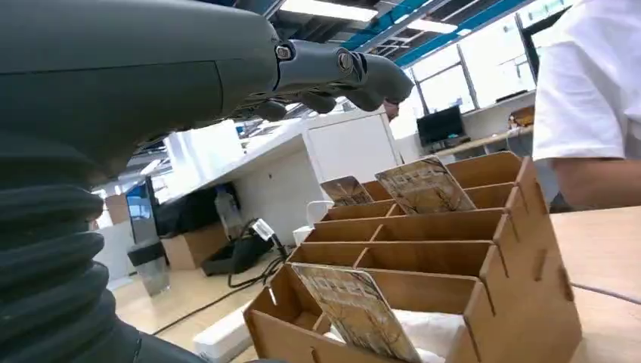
Looking through the camera, pixel (282, 298) is about 29.7 centimeters away.
The straight-line distance between pixel (308, 312) and pixel (295, 311) is 1.2 centimeters.
The camera's distance to pixel (483, 220) comes out to 19.1 centimeters.
The direct distance between pixel (433, 225) and pixel (402, 186) works out to 3.3 centimeters.
Of pixel (308, 312) and pixel (223, 221), the camera is farther from pixel (223, 221).
